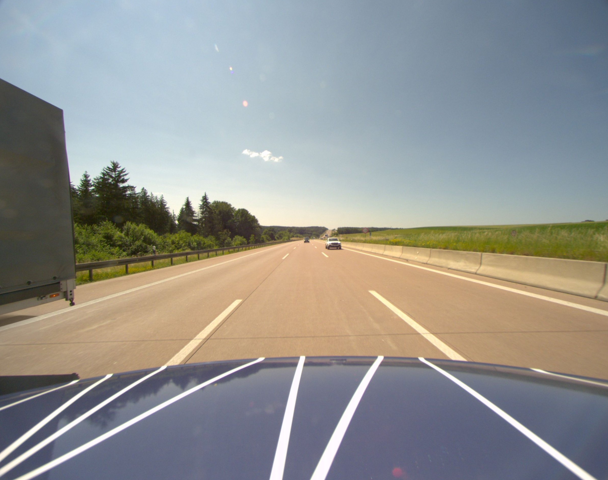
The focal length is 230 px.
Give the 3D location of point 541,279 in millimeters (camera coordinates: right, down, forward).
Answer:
(6536, 1089, 6361)

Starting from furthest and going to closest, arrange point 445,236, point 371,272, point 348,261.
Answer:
point 348,261, point 445,236, point 371,272

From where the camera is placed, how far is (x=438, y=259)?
11.4 metres

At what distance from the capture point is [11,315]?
7.92ft

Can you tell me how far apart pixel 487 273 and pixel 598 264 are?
2.80 meters

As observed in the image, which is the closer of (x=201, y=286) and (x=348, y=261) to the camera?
(x=201, y=286)

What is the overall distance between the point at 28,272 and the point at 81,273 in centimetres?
60

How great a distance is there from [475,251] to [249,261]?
13.4 metres

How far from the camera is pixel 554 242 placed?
23.8ft

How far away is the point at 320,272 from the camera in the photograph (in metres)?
11.0

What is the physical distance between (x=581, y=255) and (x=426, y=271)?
488 cm

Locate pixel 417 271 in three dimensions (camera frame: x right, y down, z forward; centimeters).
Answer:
(524, 144, 1066)

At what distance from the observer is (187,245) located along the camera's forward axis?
6205 cm

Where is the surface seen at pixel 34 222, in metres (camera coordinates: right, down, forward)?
(-3.11, -0.20, 2.66)

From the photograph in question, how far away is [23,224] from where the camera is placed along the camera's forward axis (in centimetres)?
254

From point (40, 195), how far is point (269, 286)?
6.12m

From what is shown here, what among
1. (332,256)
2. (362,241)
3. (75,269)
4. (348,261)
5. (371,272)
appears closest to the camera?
(75,269)

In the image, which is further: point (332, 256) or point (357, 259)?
point (332, 256)

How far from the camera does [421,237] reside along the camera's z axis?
49.4 ft

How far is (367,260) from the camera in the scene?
15.8 meters

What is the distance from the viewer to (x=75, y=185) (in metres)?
3.14

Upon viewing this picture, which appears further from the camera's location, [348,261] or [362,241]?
[362,241]

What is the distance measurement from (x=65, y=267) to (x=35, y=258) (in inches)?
13.8
